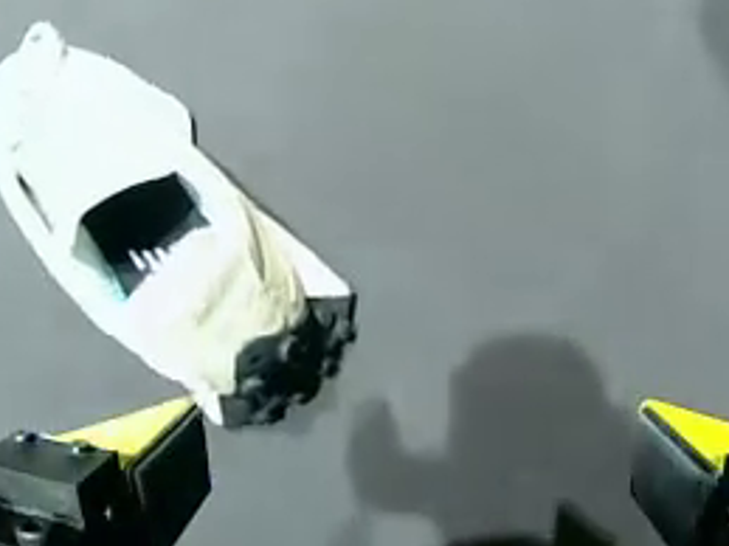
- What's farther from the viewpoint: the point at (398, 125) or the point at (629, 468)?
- The point at (398, 125)
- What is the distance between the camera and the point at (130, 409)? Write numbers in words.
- Two hundred ninety-eight millimetres
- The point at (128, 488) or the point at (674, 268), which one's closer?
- The point at (128, 488)
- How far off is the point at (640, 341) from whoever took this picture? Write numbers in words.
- Two hundred fifty-seven millimetres
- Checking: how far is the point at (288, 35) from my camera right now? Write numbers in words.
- Three hundred fifty millimetres
